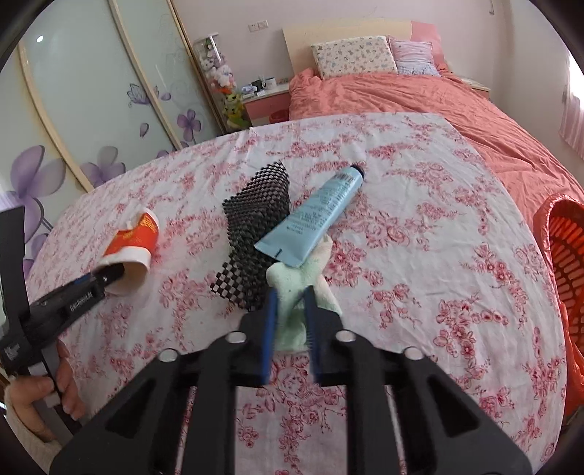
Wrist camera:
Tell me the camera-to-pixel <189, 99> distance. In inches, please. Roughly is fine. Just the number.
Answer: 59
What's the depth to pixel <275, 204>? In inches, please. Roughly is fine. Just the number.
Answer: 7
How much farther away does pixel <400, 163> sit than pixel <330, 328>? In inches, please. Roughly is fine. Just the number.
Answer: 5
